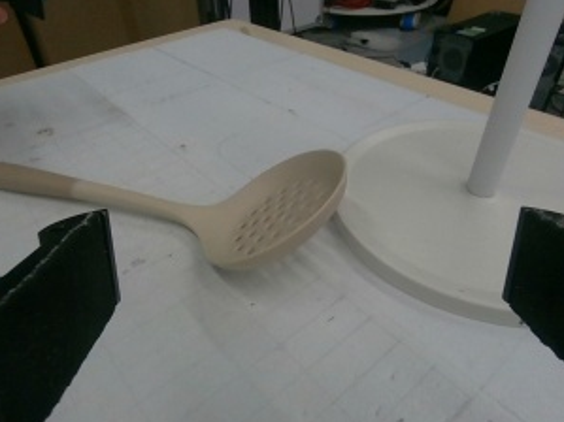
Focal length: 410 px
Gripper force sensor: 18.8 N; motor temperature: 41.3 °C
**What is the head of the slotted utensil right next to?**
The round white base with a pole

**Distance from camera to the spoon at (244, 215): does it exceed 20 inches? True or false?**
False.

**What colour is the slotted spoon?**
The slotted spoon is beige.

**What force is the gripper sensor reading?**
The gripper force sensor reads 18.8 N.

**I want to know how far point (144, 402) is from the camera.**
About 7.4 inches.

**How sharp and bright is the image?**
Slightly soft and rather dim

